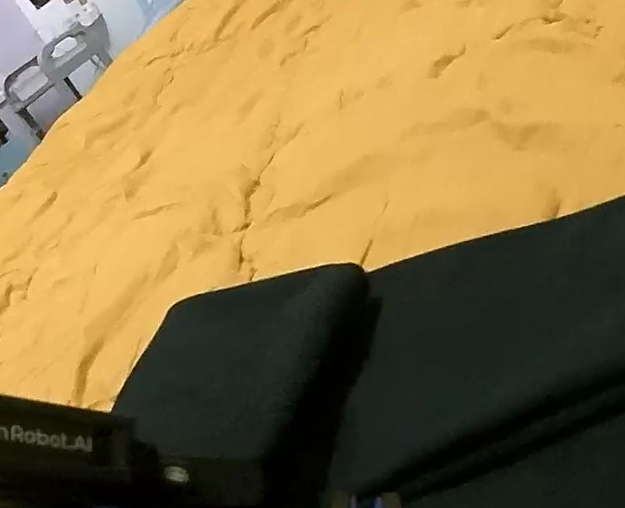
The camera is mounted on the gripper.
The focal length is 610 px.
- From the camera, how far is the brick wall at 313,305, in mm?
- There isn't a brick wall in this view.
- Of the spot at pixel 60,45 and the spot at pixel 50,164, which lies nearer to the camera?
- Going with the spot at pixel 50,164.
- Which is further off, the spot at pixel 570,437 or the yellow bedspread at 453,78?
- It would be the yellow bedspread at 453,78.
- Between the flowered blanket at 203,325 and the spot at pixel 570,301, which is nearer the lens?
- I can't see the flowered blanket here.
